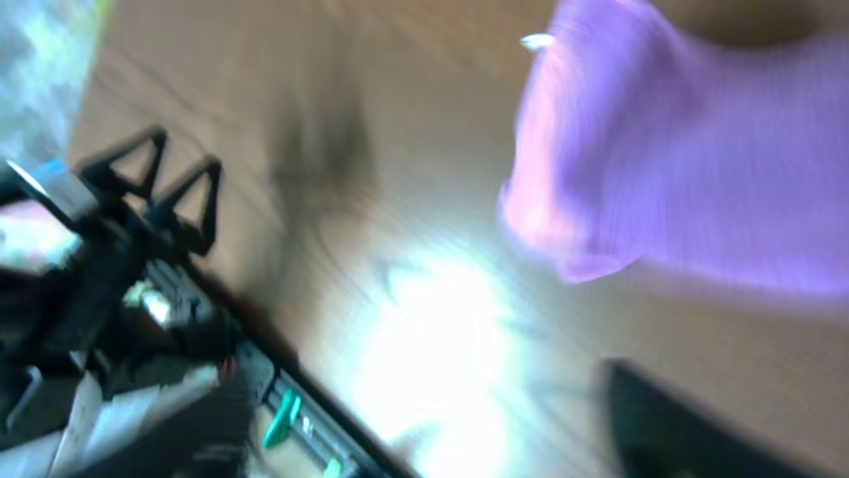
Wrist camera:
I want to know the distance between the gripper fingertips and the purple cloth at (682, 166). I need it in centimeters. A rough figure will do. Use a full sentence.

The gap from the gripper tips to the purple cloth at (682, 166) is around 28 cm.

